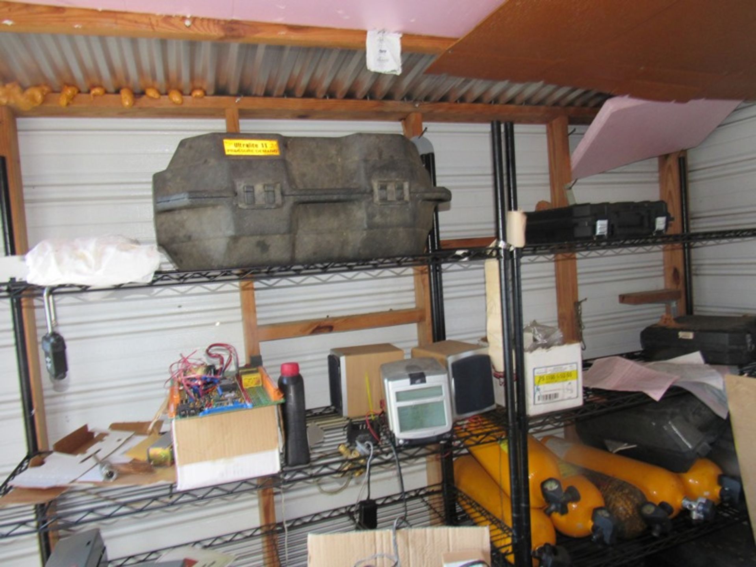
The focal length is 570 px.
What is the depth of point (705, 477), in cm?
168.8
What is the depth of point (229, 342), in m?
1.75
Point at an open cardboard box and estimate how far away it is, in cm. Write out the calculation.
Location: (226, 447)
Edge pixels: (175, 459), (281, 434)
Size in pixels = √((281 - 175)² + (459 - 434)²) = 109 px
True size ≈ 23.0 cm
Depth = focal length · true size / size in pixels = 570 · 23.0 / 109 = 120.3 cm
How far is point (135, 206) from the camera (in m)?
1.67
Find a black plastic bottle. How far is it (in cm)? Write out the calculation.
Location: (294, 415)
Edge pixels: (289, 362), (297, 465)
Size in pixels = √((297 - 289)² + (465 - 362)²) = 103 px
True size ≈ 23.5 cm
Depth = focal length · true size / size in pixels = 570 · 23.5 / 103 = 130.0 cm
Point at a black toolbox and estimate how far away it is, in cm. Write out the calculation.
Location: (293, 199)
Edge pixels: (155, 204), (450, 195)
Size in pixels = √((450 - 155)² + (204 - 195)²) = 295 px
True size ≈ 67.3 cm
Depth = focal length · true size / size in pixels = 570 · 67.3 / 295 = 130.0 cm
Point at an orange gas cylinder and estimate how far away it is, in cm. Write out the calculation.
Location: (633, 474)
Edge pixels: (544, 438), (712, 512)
Size in pixels = √((712 - 544)² + (512 - 438)²) = 184 px
True size ≈ 53.4 cm
Depth = focal length · true size / size in pixels = 570 · 53.4 / 184 = 165.4 cm
